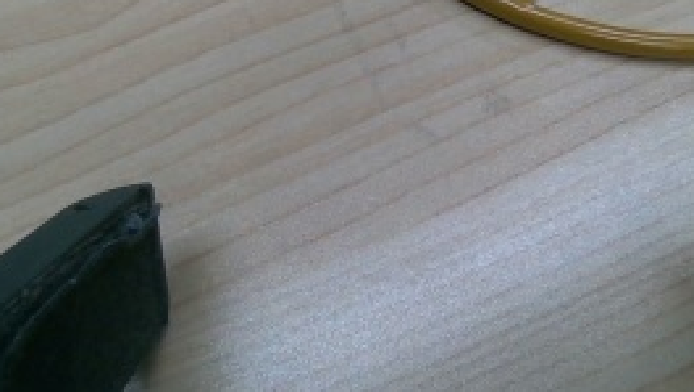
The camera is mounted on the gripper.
1. Give the depth of the spot at pixel (542,101) relative to the camera. Use centimeters.
About 13.0 centimeters.
2. What's the depth of the spot at pixel (511,185) in this frame in centimeters?
About 12.3 centimeters.
3. i need the depth for the spot at pixel (508,377)
Use centimeters.
About 10.8 centimeters.
4. Measure the straight-line distance from the spot at pixel (508,377) to the spot at pixel (553,127). Use centimeters.
About 5.6 centimeters.
5. Measure the straight-line distance from the spot at pixel (495,361) to the spot at pixel (542,101). Use centimeters.
About 6.0 centimeters.
6. Is the spot at pixel (495,361) less than 5 centimeters from the camera?
No.
7. Depth of the spot at pixel (553,127) from the viewer in centimeters?
About 12.7 centimeters.
8. Now find how far the spot at pixel (453,309) is from the spot at pixel (511,185). Use centimeters.
About 3.0 centimeters.
